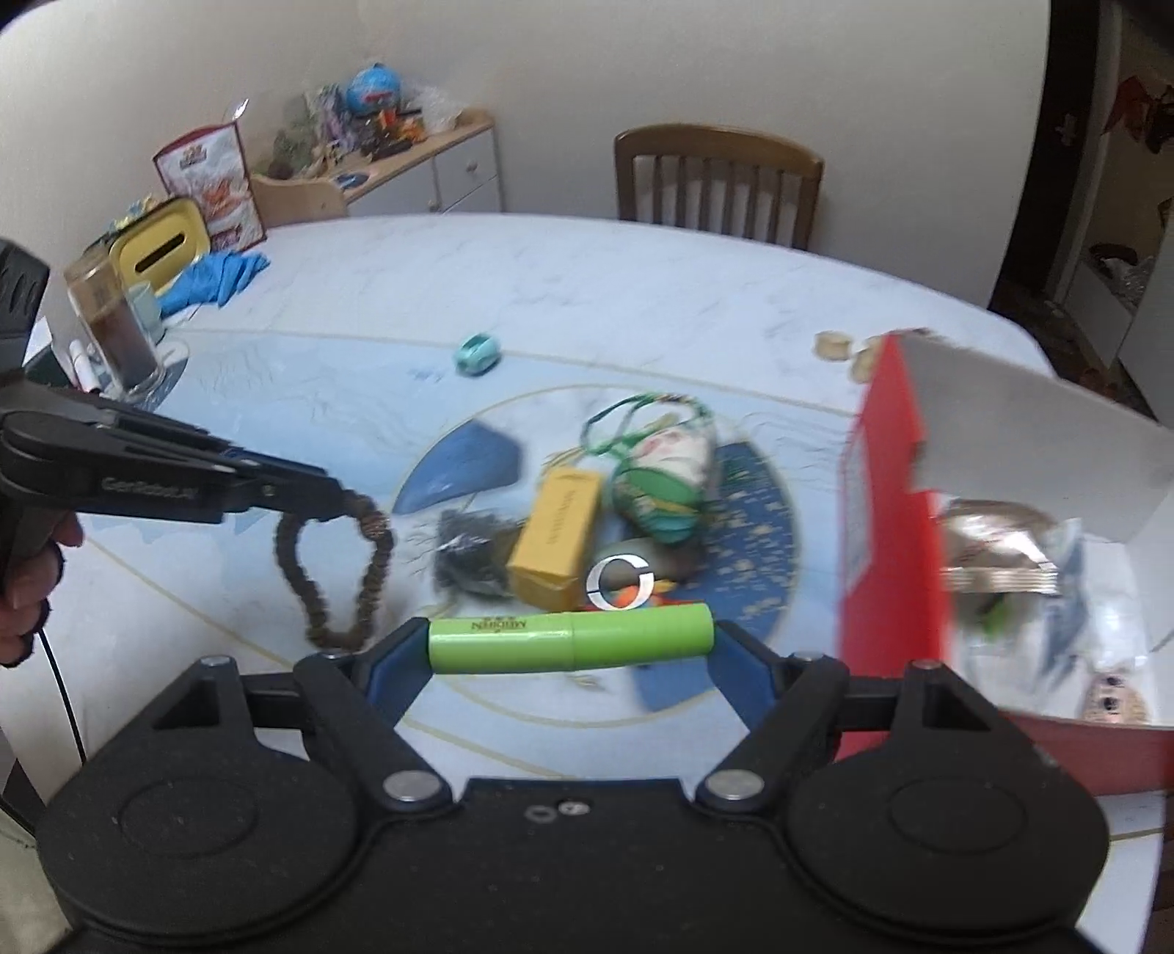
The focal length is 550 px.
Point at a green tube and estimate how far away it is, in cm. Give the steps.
Position in the image: (569, 645)
Endpoints: (428, 649), (715, 633)
Apparent size = sqrt((715 - 428)**2 + (649 - 633)**2) = 287 px
Physical size ~ 7.0 cm
Distance = focal length * physical size / apparent size = 550 * 7.0 / 287 = 13.4 cm
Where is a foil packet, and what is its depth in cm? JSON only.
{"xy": [998, 551], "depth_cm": 21.9}
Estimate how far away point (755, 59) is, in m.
0.834
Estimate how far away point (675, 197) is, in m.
1.106
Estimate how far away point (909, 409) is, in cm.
21.1
